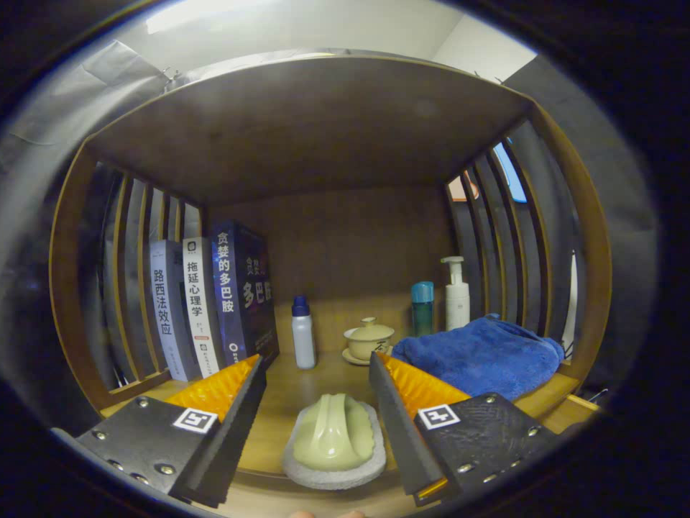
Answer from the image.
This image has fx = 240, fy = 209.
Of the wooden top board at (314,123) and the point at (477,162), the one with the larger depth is the point at (477,162).
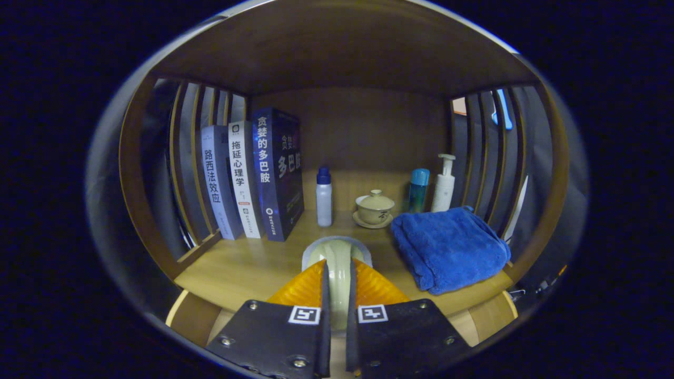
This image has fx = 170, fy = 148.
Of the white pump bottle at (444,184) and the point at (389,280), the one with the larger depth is the white pump bottle at (444,184).
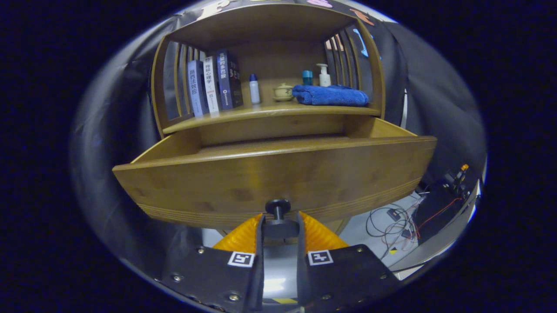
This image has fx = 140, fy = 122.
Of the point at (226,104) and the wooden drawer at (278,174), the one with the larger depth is the point at (226,104).
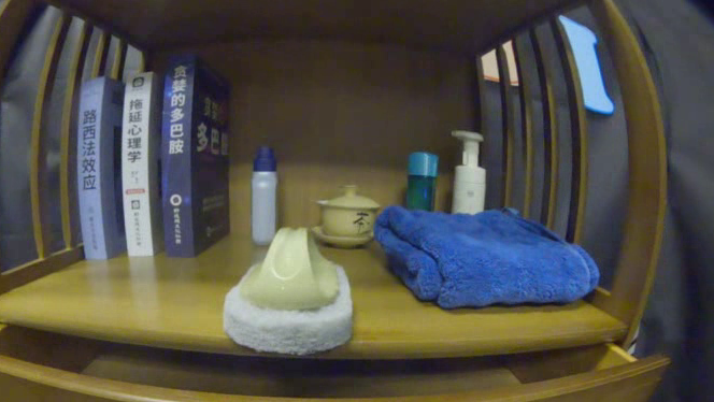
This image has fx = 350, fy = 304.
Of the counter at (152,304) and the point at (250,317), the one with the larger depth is the counter at (152,304).
